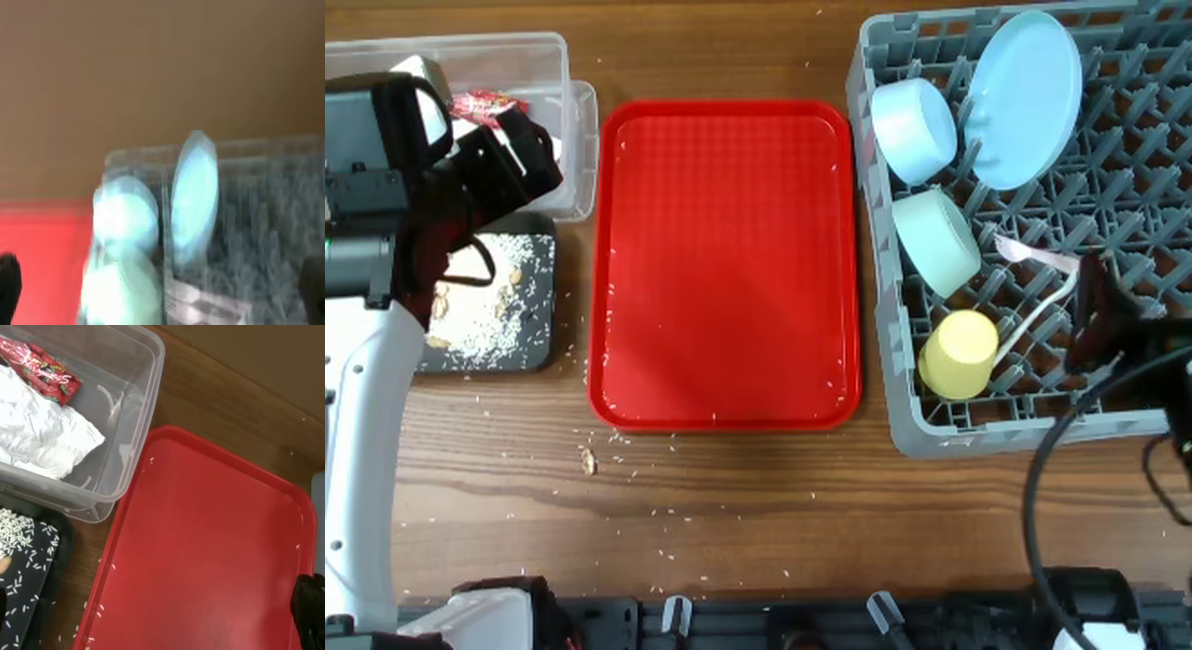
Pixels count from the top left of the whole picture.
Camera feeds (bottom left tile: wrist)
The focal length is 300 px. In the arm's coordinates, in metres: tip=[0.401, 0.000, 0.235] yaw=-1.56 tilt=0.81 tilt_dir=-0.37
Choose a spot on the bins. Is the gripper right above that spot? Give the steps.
Bins: pixel (129, 372)
Spot straight below the gripper: (62, 575)
Error right in the picture ≈ 0.056 m
Error up in the picture ≈ 0.239 m
Picture right, in the arm's axes = (cos(yaw), sin(yaw)) = (cos(-1.56), sin(-1.56)) = (0.011, -1.000)
Picture up, in the arm's axes = (-sin(yaw), cos(yaw)) = (1.000, 0.011)
Move = error right × picture right + error up × picture up = 0.056 × (0.011, -1.000) + 0.239 × (1.000, 0.011) = (0.240, -0.053) m
Target = tip + move = (0.401, 0.000) + (0.240, -0.053) = (0.641, -0.053) m
Distance to move = √(0.240² + (-0.053)²) = 0.246 m
Lined up (within 0.02 m)? 0.246 ≥ 0.02, so no
